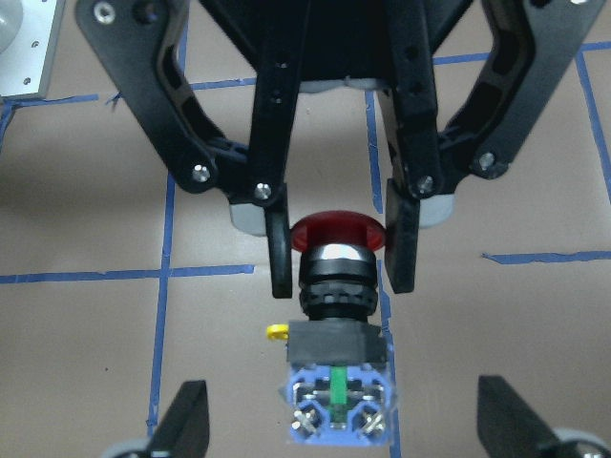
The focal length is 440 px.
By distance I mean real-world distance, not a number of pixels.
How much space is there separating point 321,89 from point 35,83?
0.610m

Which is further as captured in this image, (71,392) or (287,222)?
(71,392)

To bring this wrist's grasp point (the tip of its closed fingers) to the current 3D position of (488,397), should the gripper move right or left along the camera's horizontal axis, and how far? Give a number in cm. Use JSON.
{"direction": "right", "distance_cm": 4.4}

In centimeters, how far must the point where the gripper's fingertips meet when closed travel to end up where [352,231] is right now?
6.0

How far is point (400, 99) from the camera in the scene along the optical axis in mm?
122

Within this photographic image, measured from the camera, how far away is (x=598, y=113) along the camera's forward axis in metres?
0.477

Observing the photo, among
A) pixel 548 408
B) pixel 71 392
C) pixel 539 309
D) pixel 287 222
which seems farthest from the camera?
pixel 71 392

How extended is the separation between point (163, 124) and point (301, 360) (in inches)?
3.46

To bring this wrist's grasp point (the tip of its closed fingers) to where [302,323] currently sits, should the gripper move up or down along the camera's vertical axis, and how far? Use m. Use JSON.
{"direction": "up", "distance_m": 0.026}

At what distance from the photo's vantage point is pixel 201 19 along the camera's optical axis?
59.6 centimetres

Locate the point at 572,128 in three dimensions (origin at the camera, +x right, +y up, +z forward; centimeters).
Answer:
(28.3, 10.6, 47.6)

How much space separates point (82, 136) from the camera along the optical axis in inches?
22.23

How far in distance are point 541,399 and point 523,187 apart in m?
0.209

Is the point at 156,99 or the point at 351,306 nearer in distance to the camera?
the point at 156,99

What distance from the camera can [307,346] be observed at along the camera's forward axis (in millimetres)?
151

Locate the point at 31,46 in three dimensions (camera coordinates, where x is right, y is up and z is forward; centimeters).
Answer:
(-38.8, 25.0, 60.8)

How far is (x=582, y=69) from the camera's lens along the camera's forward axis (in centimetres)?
49.6

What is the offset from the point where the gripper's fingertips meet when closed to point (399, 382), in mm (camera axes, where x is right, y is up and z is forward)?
(74, -90, 264)

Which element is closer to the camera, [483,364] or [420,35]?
[420,35]

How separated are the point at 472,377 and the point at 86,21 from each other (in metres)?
0.417

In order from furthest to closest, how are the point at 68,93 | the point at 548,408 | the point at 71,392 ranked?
the point at 68,93, the point at 71,392, the point at 548,408

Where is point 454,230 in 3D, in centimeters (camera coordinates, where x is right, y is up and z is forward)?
(15.0, -0.5, 46.1)

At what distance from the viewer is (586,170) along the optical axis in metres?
0.460

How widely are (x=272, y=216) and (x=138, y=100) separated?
0.172 ft

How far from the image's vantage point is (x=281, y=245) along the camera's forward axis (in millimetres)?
151

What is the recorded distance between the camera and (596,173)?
18.00 inches

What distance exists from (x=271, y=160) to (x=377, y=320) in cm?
34.2
